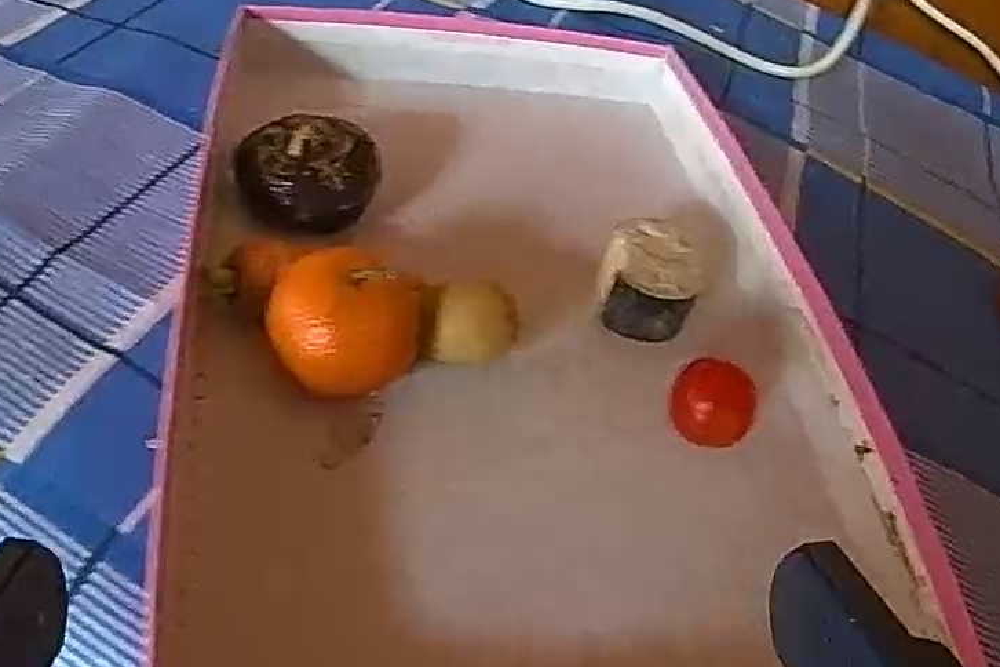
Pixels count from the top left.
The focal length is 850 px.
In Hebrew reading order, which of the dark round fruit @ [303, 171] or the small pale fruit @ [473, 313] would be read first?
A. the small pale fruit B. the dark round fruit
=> A. the small pale fruit
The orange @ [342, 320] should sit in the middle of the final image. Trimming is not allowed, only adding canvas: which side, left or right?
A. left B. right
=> A. left
